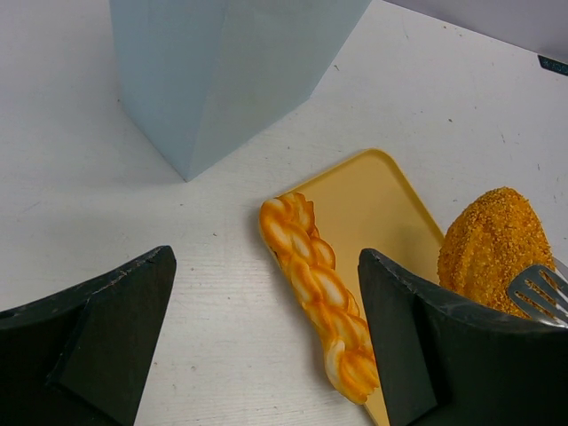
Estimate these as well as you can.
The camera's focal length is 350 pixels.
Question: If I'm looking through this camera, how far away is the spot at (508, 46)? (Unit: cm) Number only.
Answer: 67.7

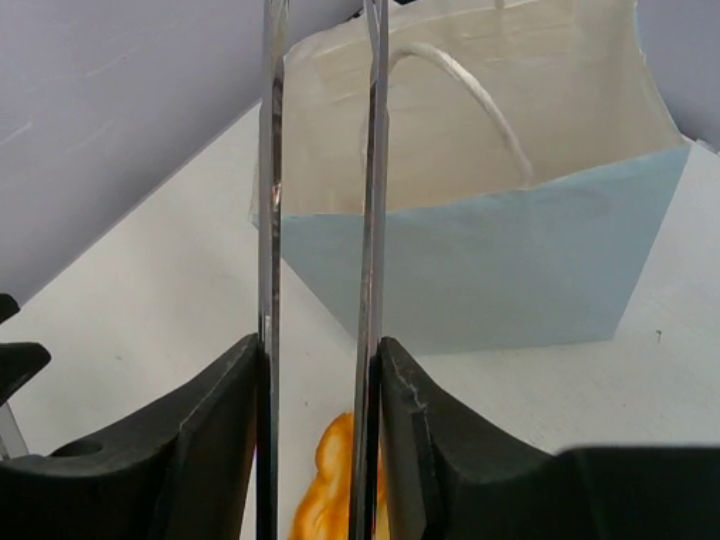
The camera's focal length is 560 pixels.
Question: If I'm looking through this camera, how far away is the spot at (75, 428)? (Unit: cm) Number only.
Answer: 57.0

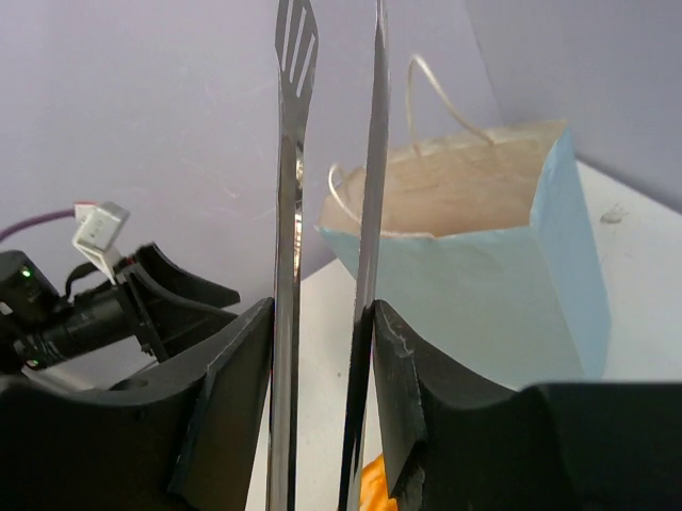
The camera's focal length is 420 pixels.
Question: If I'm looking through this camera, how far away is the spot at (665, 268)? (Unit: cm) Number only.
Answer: 48.0

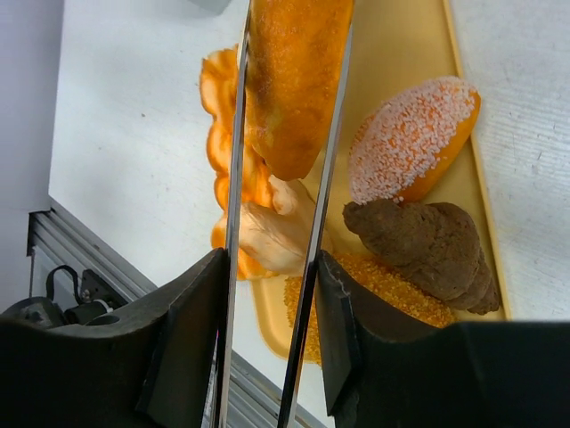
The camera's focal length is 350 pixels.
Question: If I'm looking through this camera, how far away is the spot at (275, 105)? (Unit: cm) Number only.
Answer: 18.1

